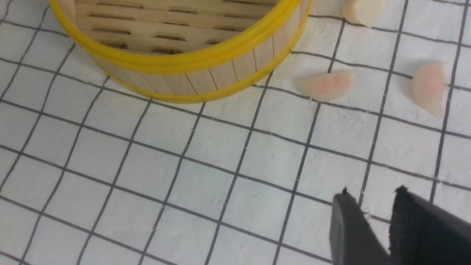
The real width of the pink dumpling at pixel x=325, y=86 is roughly 2 cm.
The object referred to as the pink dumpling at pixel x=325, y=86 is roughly 4 cm long.
